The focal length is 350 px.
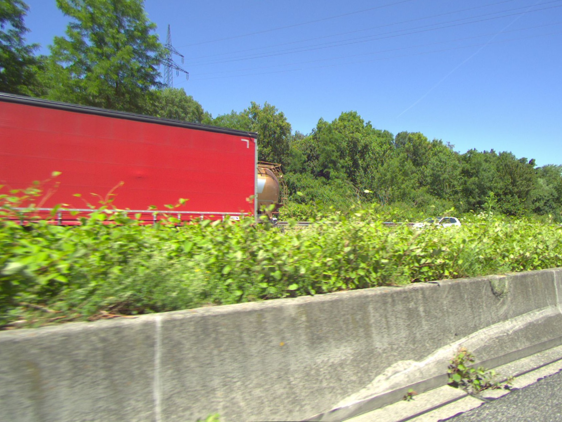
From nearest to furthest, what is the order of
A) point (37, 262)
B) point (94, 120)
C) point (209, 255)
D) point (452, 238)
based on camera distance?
point (37, 262) → point (209, 255) → point (452, 238) → point (94, 120)

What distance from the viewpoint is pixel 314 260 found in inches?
119

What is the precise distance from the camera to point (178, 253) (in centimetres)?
276

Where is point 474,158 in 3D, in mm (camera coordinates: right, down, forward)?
(26645, -7016, 46914)

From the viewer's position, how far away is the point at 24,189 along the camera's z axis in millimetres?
2593

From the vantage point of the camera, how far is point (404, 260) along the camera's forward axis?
11.5 ft

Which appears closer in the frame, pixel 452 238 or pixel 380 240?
pixel 380 240

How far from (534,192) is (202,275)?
63.2 meters

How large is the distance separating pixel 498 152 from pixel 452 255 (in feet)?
208

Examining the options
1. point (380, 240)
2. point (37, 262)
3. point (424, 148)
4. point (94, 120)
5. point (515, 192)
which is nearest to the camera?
point (37, 262)

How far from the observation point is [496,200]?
46756 millimetres

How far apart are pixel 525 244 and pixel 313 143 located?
63386 millimetres

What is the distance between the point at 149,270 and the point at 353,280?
5.68ft

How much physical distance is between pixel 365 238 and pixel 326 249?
0.43 meters

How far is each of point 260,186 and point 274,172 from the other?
74cm

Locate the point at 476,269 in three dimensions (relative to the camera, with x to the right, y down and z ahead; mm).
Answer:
(2324, 668, 4035)

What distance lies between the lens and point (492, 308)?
12.3 ft

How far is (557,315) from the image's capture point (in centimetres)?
440

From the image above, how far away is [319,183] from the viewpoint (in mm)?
35484

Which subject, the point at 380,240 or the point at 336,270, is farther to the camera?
the point at 380,240

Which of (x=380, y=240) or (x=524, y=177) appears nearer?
(x=380, y=240)

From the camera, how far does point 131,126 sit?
10.1 meters

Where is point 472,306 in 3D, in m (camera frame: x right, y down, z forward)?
(2.06, 0.99, 3.66)
